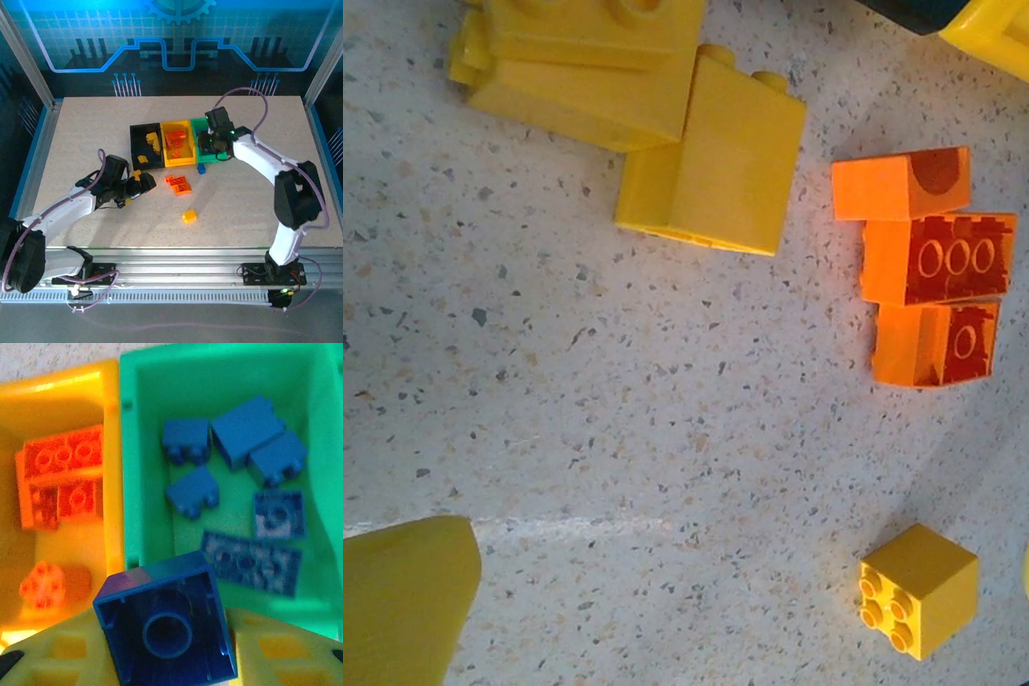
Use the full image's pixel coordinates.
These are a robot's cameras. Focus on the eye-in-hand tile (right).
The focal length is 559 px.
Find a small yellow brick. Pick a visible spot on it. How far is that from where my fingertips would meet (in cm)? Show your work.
Where the fingertips would meet: at (749, 546), depth: about 9.3 cm
Small yellow brick: at (919, 588), depth: about 22.2 cm
Ahead = object depth - fingertip depth = 22.2 - 9.3 = 12.9 cm
Right of the fingertips: about 7.0 cm
Down from the fingertips: about 6.4 cm
Total distance = sqrt(ahead^2 + right^2 + down^2) = sqrt(12.9^2 + 7.0^2 + 6.4^2) = 16.0 cm
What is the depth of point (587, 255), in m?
0.145
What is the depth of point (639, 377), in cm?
16.1
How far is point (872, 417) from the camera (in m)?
0.225
